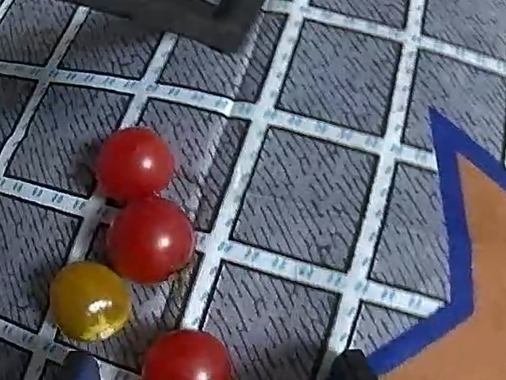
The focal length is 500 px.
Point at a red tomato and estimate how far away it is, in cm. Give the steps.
Pixel: (185, 371)
Edges: (140, 365), (232, 379)
Apparent size = sqrt((232 - 140)**2 + (379 - 365)**2) = 93 px
Actual size ~ 2.2 cm
Distance from the camera = focal length * actual size / apparent size = 500 * 2.2 / 93 = 11.8 cm
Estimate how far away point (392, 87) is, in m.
0.143
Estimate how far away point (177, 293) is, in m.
0.136
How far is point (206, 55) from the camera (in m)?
0.155
